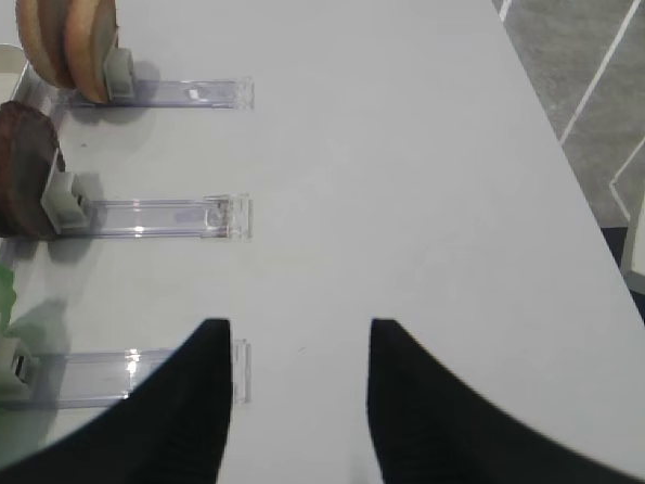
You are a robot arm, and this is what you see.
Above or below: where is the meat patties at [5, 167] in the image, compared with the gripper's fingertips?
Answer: Above.
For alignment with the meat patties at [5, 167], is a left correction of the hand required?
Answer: Yes.
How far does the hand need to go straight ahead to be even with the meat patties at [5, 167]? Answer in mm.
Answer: 209 mm.
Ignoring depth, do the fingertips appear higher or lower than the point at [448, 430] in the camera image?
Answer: Higher.
